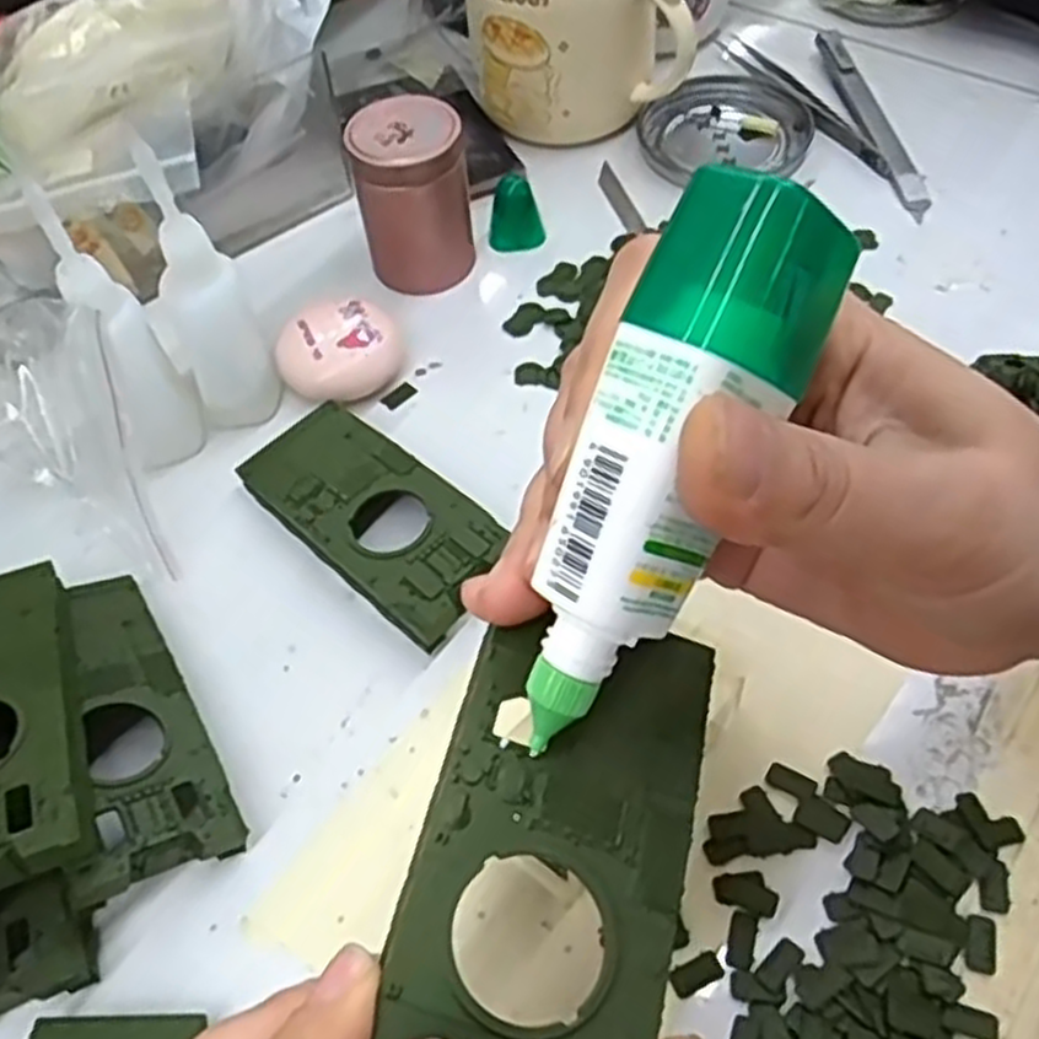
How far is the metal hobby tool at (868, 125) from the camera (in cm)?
44.9
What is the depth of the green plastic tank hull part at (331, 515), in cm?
32.9
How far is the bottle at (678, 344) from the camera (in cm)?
15.6
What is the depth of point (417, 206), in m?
0.371
